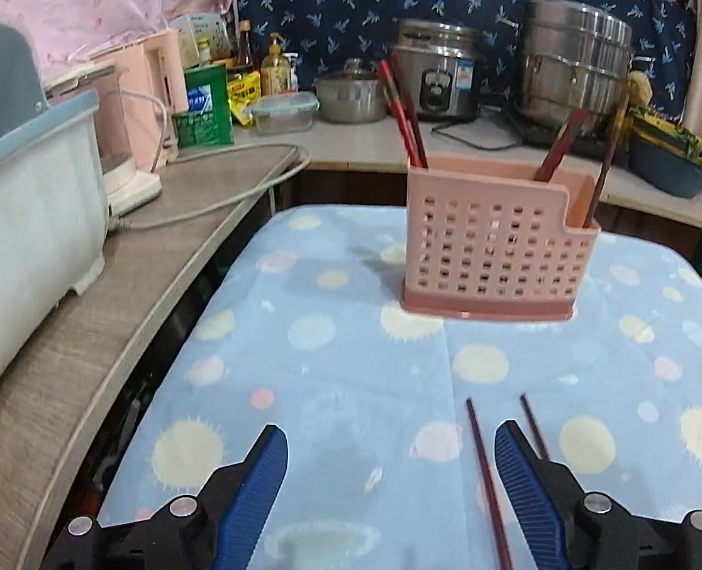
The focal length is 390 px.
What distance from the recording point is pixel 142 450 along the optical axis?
26.1 centimetres

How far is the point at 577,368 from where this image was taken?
30.7cm

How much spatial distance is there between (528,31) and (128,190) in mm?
851

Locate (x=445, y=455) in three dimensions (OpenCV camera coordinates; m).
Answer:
(0.067, 0.123, 0.253)

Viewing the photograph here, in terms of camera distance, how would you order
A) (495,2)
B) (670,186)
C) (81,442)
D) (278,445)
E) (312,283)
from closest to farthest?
(278,445)
(81,442)
(312,283)
(670,186)
(495,2)

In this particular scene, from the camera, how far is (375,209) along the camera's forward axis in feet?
1.873

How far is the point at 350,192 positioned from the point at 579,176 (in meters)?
0.436

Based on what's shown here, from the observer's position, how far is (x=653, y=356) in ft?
1.009

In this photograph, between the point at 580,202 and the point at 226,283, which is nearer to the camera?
the point at 580,202

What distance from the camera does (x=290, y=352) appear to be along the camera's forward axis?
0.343m

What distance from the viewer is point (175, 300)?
0.333 meters

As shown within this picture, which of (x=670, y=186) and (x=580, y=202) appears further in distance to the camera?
(x=670, y=186)

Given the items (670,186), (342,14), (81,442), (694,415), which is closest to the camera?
(81,442)

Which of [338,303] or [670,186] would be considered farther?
[670,186]

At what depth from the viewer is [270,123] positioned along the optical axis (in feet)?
2.563

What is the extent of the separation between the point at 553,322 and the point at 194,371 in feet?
1.169

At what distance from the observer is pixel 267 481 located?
0.314 ft

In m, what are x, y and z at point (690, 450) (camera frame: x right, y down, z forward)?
(0.295, 0.138, 0.215)

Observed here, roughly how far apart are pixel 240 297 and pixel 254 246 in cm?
10.6

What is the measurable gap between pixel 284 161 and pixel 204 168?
13.3 cm

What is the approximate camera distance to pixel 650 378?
0.287 meters

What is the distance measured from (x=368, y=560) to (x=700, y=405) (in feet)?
1.129

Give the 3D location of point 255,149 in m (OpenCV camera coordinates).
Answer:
(-0.171, -0.241, 0.640)
